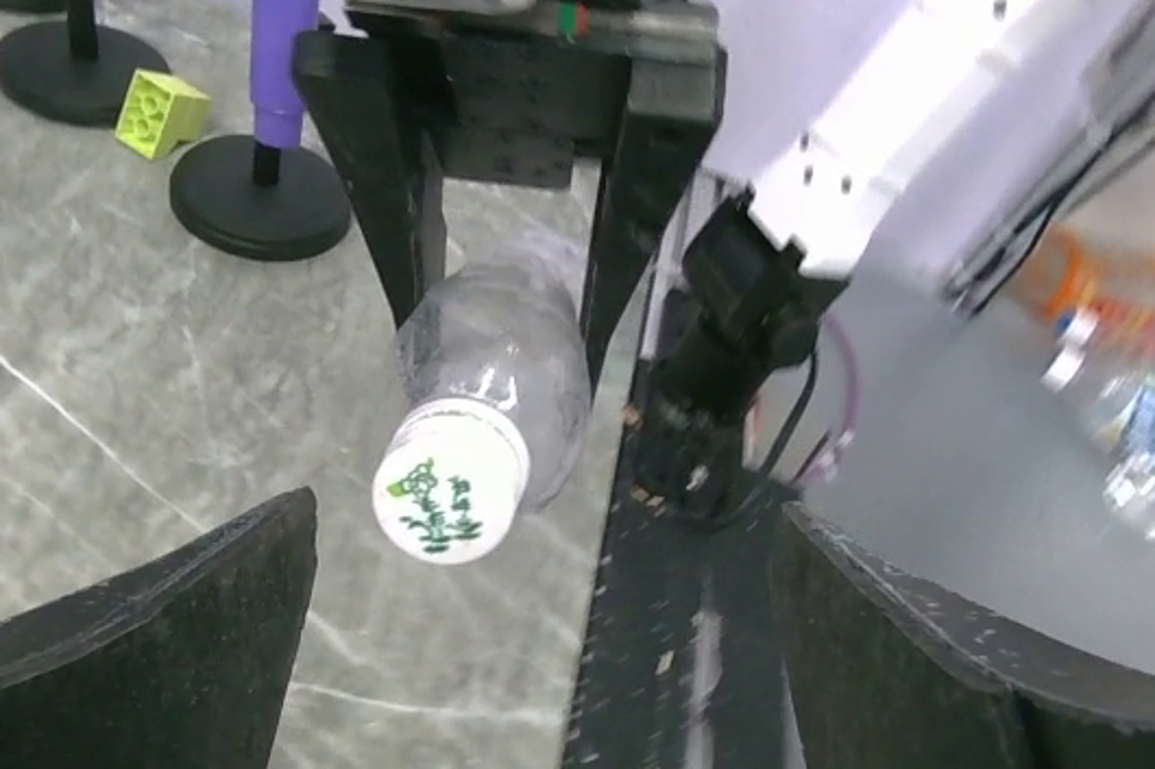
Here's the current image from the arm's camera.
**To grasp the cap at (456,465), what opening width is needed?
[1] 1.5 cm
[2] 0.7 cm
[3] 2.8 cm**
3

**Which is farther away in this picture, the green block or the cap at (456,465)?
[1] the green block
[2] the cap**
1

